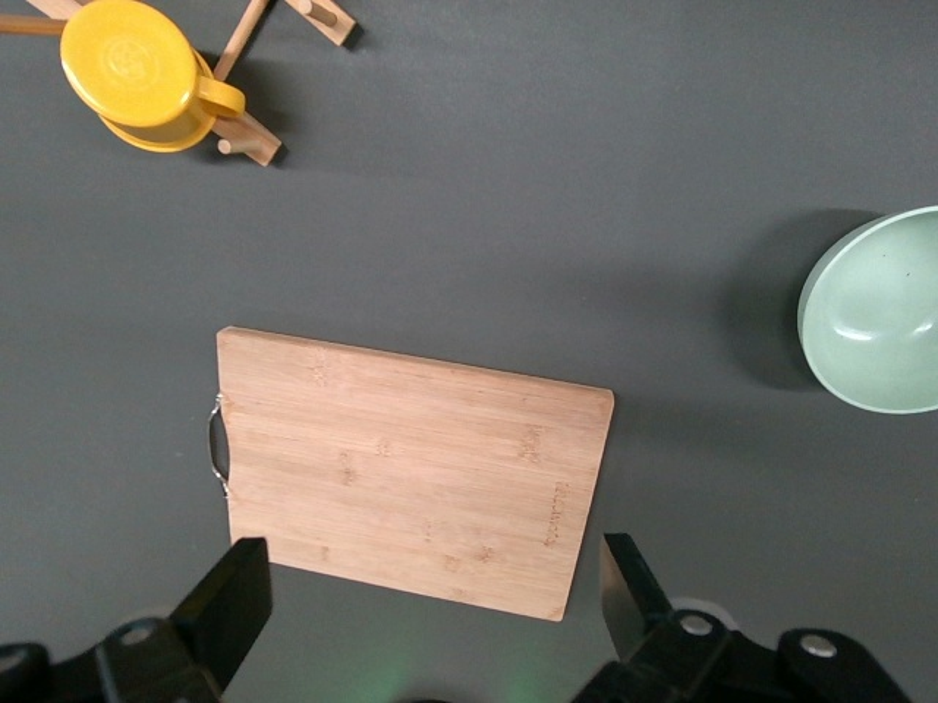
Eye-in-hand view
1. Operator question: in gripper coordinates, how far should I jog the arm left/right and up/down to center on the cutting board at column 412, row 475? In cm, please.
left 4.3 centimetres, then down 6.8 centimetres
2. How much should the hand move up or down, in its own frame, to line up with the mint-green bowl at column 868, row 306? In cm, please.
up 7.7 centimetres
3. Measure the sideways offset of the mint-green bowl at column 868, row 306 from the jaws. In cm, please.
right 28.5 centimetres
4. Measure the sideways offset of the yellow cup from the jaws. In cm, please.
left 17.9 centimetres
